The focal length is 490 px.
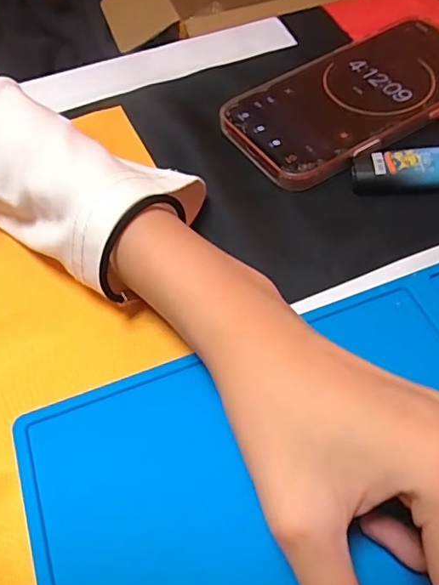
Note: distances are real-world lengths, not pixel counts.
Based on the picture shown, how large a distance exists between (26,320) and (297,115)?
0.193m

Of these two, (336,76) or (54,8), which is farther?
(54,8)

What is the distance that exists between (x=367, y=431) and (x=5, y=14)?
1.049 metres

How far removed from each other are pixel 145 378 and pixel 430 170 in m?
0.185

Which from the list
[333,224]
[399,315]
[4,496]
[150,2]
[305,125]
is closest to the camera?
[4,496]

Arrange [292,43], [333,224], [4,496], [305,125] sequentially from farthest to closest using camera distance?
[292,43], [305,125], [333,224], [4,496]

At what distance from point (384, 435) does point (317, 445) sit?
0.77 inches

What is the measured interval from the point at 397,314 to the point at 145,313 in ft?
0.389

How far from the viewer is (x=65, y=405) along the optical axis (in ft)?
0.685

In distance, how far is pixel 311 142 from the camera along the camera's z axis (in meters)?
0.284

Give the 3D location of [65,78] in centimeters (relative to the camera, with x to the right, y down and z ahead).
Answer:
(-11.2, -15.5, 36.7)

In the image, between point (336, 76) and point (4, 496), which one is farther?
point (336, 76)

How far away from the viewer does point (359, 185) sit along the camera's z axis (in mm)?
273

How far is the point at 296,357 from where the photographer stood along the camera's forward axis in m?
0.166

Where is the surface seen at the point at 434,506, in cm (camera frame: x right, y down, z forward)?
(5.7, 5.7, 12.8)

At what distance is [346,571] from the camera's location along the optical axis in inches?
5.61

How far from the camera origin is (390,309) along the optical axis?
228 millimetres

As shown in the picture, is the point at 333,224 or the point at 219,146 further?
the point at 219,146

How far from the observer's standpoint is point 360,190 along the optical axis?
0.897 ft

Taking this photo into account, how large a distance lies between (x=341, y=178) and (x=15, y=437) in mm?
211

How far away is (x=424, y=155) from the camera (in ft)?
0.882

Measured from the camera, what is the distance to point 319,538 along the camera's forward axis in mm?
142

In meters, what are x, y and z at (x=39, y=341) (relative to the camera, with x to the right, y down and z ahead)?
(-0.086, 0.024, 0.233)
